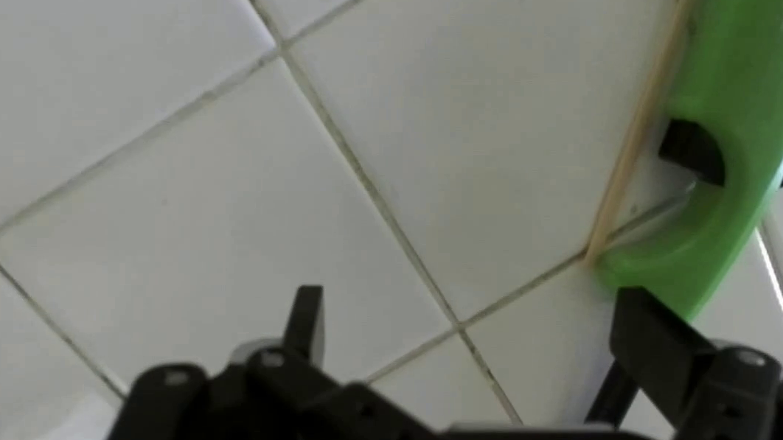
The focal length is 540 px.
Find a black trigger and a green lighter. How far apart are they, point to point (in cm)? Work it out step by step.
Black trigger: at (692, 152), depth: about 17.1 cm
Green lighter: at (743, 74), depth: about 15.6 cm
Difference in the image plane: about 2.1 cm
Depth difference = 17.1 - 15.6 = 1.5 cm
Straight-line distance = sqrt(difference in the image plane^2 + depth difference^2) = sqrt(2.1^2 + 1.5^2) = 2.6 cm
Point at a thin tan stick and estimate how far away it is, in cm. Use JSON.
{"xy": [638, 130], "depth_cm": 17.9}
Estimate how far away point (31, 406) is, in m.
0.187
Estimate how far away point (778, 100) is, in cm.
15.5
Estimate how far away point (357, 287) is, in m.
0.186
